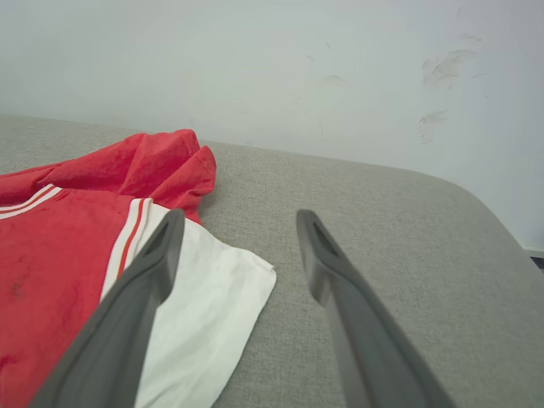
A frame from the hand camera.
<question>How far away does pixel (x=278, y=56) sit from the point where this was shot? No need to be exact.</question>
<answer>Maybe 51 centimeters.</answer>
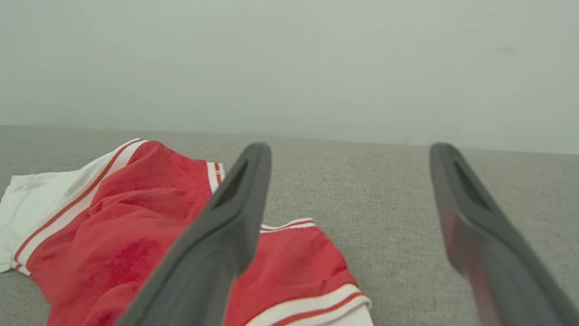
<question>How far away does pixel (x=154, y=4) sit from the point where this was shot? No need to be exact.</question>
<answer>Maybe 66 centimeters.</answer>
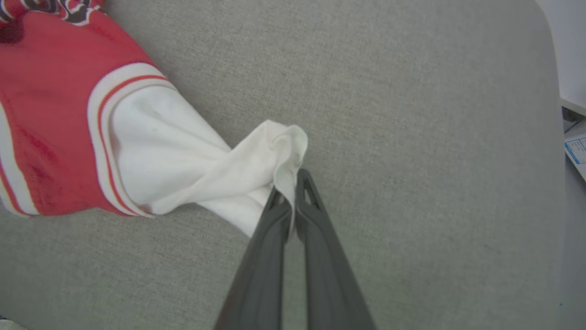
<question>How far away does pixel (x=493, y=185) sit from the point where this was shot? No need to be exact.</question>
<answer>Maybe 17 centimeters.</answer>
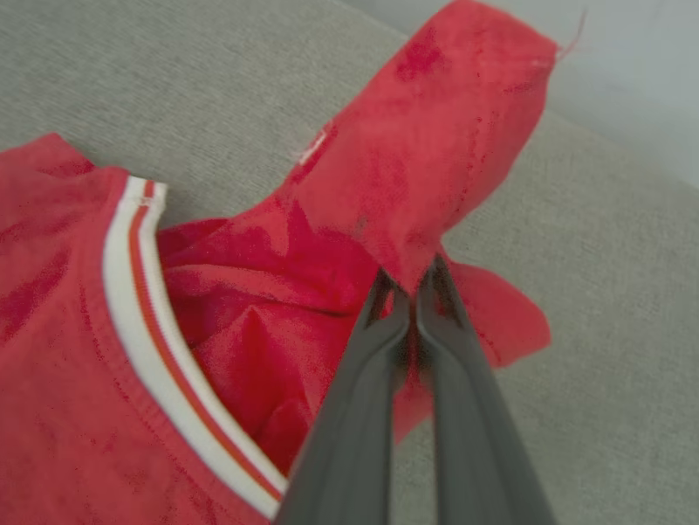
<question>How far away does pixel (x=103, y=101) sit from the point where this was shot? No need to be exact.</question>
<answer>Maybe 21 centimeters.</answer>
